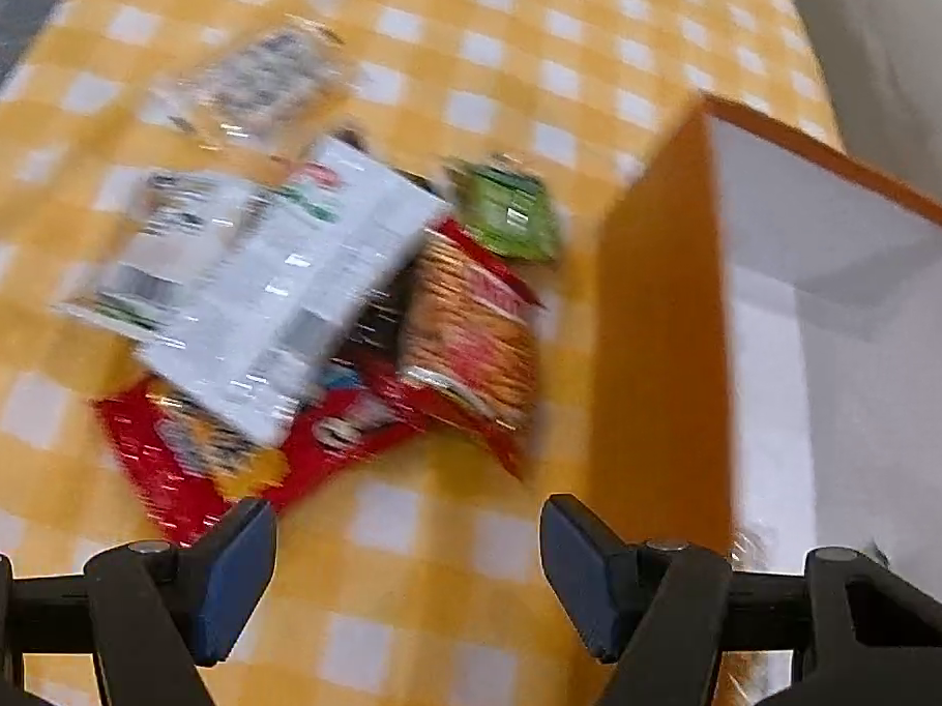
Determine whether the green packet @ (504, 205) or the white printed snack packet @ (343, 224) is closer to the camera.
The white printed snack packet
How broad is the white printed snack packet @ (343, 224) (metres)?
0.057 m
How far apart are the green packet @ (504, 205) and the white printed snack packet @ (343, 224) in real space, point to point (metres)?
0.097 m
